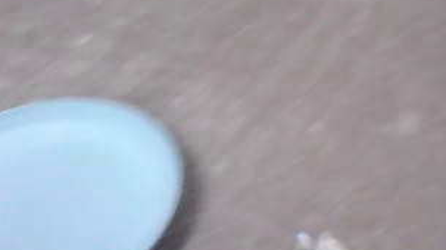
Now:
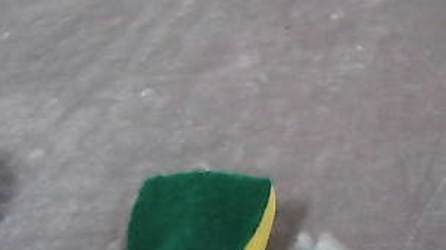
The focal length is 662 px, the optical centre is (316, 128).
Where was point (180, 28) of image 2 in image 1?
[353, 52]
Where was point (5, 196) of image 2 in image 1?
[193, 208]
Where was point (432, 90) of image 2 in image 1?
out of view
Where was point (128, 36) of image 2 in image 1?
[305, 41]
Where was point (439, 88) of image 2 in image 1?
out of view
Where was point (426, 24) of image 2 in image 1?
out of view
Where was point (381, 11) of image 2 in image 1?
out of view
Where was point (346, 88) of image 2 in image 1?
out of view
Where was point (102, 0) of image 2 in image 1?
out of view
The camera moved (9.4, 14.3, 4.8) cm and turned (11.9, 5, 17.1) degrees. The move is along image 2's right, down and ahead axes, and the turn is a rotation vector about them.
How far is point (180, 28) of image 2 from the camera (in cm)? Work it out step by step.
Match in image 1: (353, 52)
Lens distortion: small
Without the rotation = (353, 52) rotated by (-11.9, -5, -17.1) degrees = (292, 189)
Shift in y = 189 − 28 = 161 px
Pixels from centre = 189 − 128 = 61 px
Depth = (focal length × move down − pixels from centre × move ahead) / shift = (662 × 14.3 − 61 × 4.8) / 161 = (9466.6 − 292.8) / 161 = 9173.8 / 161 = 57.0 cm
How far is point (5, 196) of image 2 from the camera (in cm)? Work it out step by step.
Match in image 1: (193, 208)
Lens distortion: small
Without the rotation = (193, 208) rotated by (-11.9, -5, -17.1) degrees = (177, 399)
Shift in y = 399 − 196 = 203 px
Pixels from centre = 399 − 128 = 271 px
Depth = (focal length × move down − pixels from centre × move ahead) / shift = (662 × 14.3 − 271 × 4.8) / 203 = (9466.6 − 1300.8) / 203 = 8165.8 / 203 = 40.2 cm
